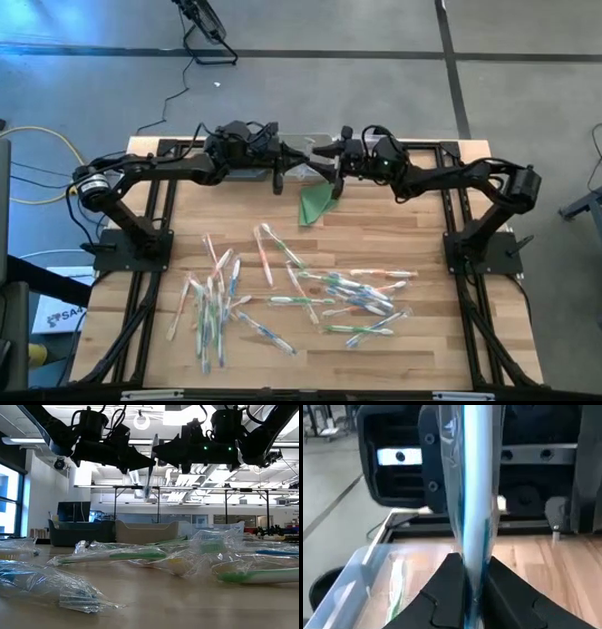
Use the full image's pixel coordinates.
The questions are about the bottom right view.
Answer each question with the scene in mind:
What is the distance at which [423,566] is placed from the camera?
49.1 cm

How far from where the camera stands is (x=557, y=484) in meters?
0.169

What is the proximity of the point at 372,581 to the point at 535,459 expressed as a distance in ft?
1.200

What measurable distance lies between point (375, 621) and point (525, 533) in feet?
1.055

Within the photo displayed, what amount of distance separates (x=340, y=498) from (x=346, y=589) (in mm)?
3083

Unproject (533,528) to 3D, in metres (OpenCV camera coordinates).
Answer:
(0.152, 0.022, 0.578)

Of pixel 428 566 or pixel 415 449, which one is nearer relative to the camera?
pixel 415 449

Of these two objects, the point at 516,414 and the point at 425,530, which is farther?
the point at 425,530

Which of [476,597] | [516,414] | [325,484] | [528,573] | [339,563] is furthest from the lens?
[325,484]

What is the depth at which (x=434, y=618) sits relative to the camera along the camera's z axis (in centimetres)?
6.3

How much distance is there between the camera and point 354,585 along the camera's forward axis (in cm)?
43.4

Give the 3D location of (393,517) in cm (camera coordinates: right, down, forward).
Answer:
(-13.0, 0.0, 66.2)

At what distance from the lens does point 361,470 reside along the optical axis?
13.466 feet

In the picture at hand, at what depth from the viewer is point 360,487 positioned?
11.633ft

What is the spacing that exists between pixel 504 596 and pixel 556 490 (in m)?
0.113

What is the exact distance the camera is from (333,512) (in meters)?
2.985

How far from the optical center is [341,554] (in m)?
2.274
